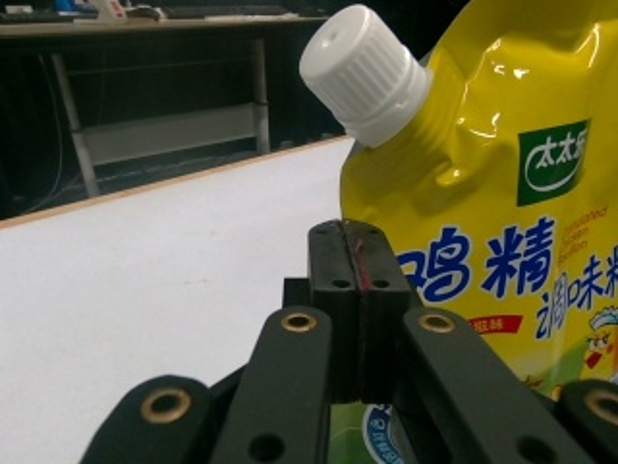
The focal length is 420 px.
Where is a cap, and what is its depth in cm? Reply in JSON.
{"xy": [365, 72], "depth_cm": 9.2}
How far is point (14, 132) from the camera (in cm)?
142.9
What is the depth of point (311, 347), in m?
0.07
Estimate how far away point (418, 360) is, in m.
0.06
